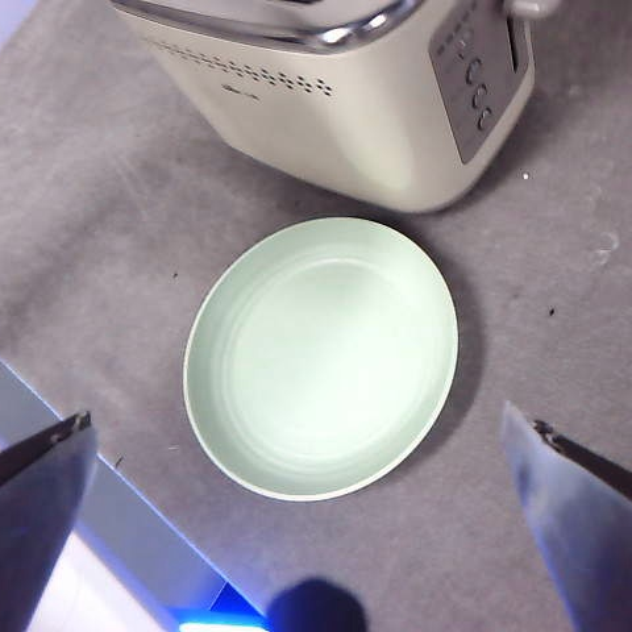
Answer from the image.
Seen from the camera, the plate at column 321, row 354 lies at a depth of 41.4 cm.
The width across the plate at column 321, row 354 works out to 19.6 cm.
